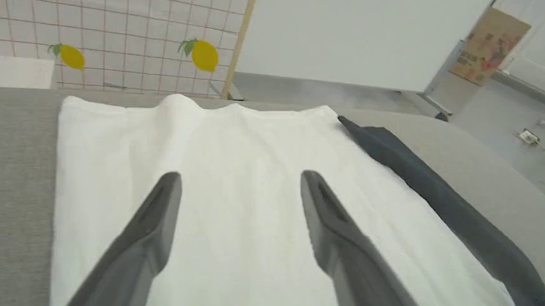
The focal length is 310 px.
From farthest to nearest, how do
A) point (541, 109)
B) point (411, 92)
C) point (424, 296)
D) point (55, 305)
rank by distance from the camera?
point (541, 109) > point (411, 92) > point (424, 296) > point (55, 305)

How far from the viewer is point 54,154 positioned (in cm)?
21.8

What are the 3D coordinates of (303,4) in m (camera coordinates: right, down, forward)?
(0.100, -0.495, 1.051)

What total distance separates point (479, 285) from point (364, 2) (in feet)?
3.606

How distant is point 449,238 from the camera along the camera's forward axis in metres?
0.310

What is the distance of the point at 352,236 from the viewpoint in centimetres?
8.4

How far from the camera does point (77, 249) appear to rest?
0.543ft

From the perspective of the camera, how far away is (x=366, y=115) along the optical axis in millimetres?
504

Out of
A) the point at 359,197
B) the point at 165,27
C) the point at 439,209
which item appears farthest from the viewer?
the point at 165,27

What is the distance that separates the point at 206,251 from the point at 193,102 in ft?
0.609

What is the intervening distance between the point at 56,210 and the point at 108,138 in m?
0.083

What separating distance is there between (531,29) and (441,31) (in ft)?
6.650

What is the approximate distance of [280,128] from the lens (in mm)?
363

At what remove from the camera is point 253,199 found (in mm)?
252

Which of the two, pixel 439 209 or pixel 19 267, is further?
pixel 439 209

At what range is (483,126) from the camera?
1788 mm

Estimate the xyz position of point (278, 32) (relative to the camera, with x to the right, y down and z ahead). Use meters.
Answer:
(0.018, -0.417, 1.086)

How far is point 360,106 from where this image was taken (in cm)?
142.7

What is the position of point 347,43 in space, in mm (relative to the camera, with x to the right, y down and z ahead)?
(284, -424, 1248)

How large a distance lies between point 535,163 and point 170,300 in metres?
1.971

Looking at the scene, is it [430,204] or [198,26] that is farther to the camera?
[198,26]

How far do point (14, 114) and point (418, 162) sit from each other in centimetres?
44.6
